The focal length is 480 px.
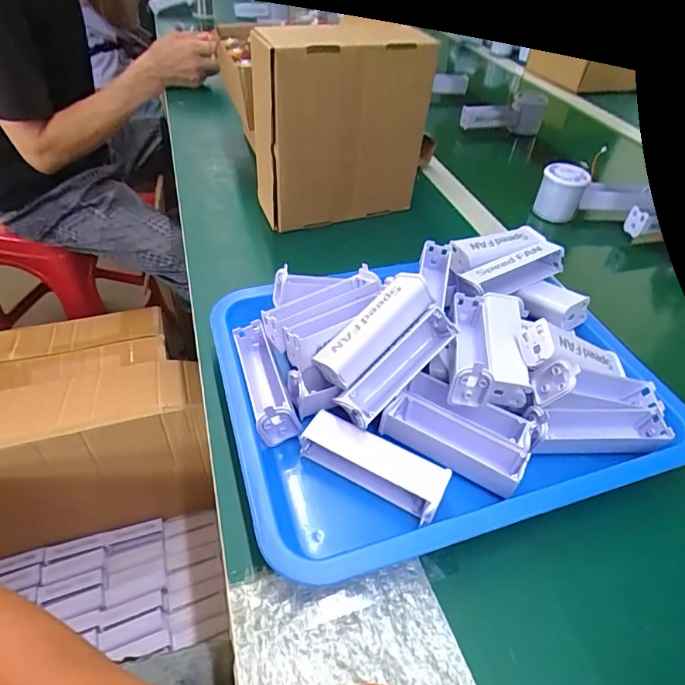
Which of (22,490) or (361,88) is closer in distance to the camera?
(361,88)

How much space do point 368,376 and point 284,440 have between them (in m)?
0.078

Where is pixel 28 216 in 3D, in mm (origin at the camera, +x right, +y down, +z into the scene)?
(-664, -268, 1010)

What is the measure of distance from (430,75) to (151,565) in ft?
3.084

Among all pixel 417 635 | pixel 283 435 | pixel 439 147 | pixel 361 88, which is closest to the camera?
pixel 417 635

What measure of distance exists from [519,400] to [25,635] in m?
0.343

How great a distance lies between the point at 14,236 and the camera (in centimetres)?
104.6

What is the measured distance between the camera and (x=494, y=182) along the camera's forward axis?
3.298 ft

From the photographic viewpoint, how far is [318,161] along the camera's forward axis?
1.726 ft

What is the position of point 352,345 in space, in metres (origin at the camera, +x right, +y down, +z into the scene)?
(0.007, 0.003, 0.343)

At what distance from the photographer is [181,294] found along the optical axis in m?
1.063

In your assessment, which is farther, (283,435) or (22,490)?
(22,490)

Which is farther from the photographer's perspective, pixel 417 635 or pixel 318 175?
pixel 318 175

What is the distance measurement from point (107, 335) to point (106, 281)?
2.224 ft

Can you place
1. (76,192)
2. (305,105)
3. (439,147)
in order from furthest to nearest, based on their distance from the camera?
(439,147), (76,192), (305,105)

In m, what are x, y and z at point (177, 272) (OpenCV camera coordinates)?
(-0.350, -0.148, 1.011)

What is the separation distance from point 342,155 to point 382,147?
5.4 centimetres

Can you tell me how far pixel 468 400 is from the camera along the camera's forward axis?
34.5 cm

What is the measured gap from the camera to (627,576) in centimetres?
31.0

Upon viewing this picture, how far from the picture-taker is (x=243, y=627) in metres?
0.267

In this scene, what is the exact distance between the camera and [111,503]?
86.7 centimetres

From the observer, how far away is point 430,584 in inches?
11.36

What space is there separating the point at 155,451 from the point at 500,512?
26.76 inches
